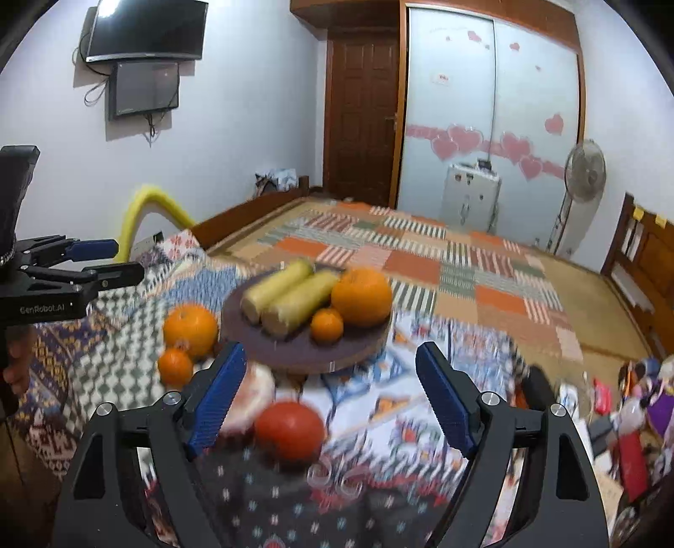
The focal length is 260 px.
<question>Sweeping your gaze down the frame from its upper edge, which would you notice first, the small orange at (326, 322) or the red tomato at (289, 428)?
A: the small orange B: the red tomato</question>
<answer>A</answer>
<question>A laser rangefinder at the camera fires one pulse that strikes both the small orange at (326, 322) and the red tomato at (289, 428). Does the reflection off the small orange at (326, 322) come back later?
A: yes B: no</question>
<answer>A</answer>
